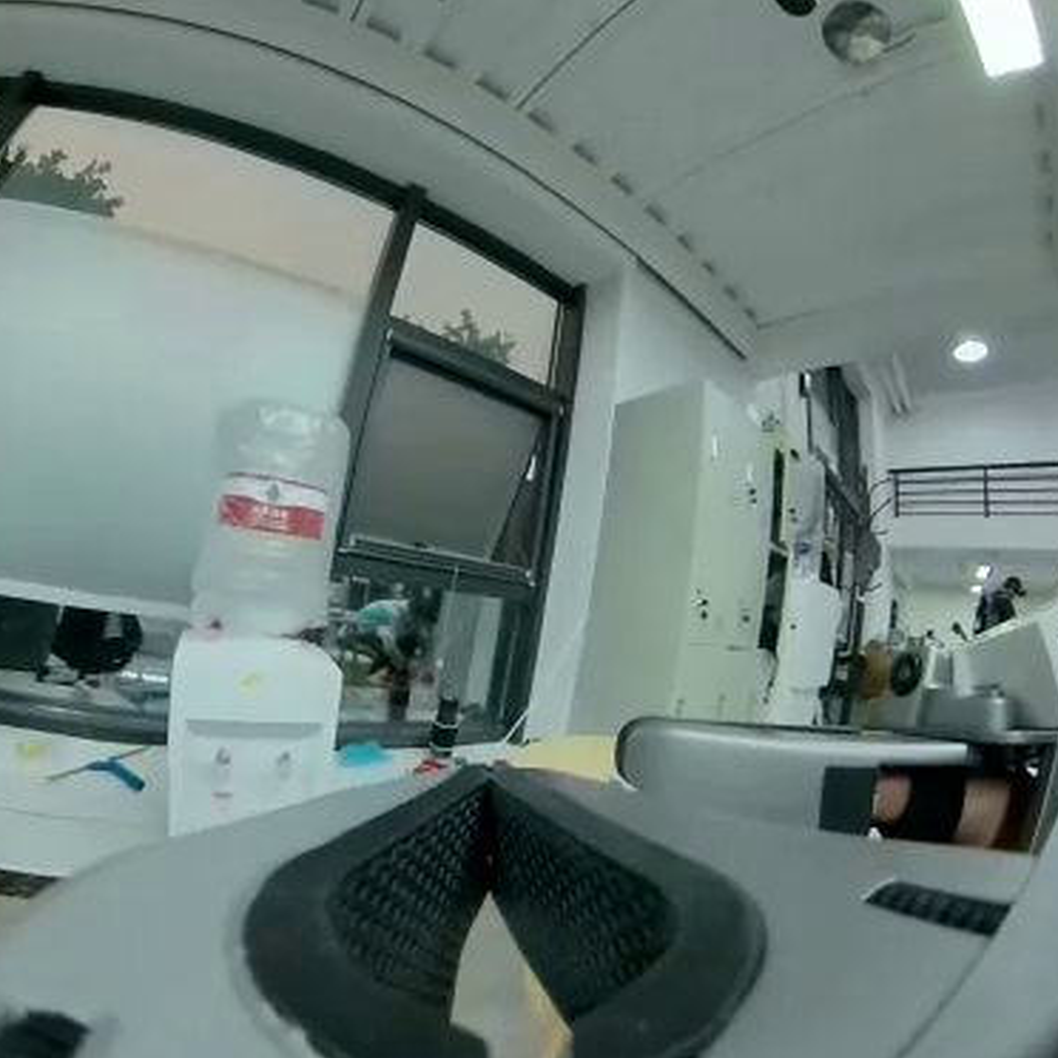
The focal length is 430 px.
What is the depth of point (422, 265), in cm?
154.0
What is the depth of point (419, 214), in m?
1.444
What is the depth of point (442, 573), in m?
1.568
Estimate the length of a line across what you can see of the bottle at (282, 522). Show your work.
True size ≈ 23.1 cm
Edge pixels: (211, 512), (335, 530)
Size in the image = √((335 − 211)² + (530 − 512)²) = 125 px
